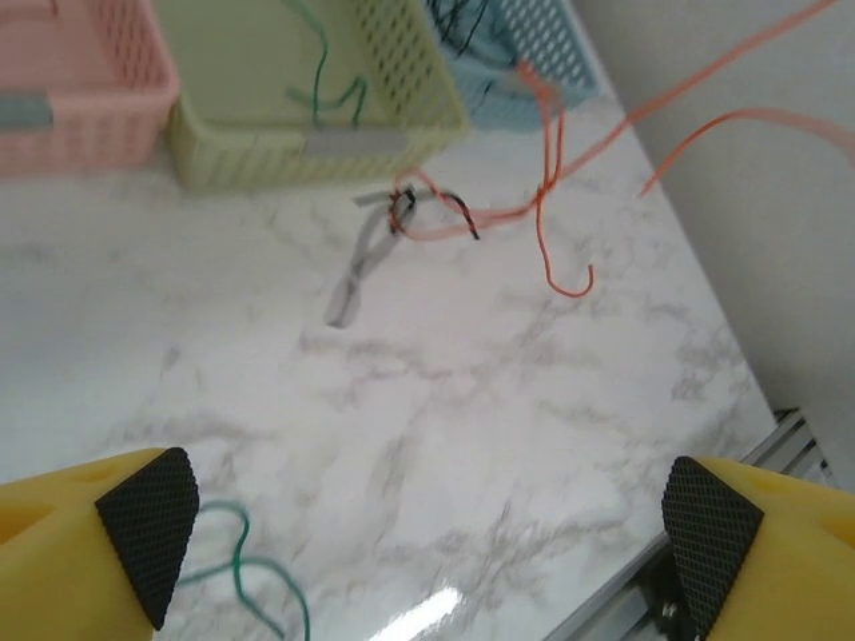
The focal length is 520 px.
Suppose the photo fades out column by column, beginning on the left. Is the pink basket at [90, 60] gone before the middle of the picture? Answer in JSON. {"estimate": "yes"}
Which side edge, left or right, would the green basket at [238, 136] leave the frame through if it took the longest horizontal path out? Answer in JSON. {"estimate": "right"}
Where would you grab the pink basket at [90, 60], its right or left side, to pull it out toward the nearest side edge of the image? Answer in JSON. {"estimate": "left"}
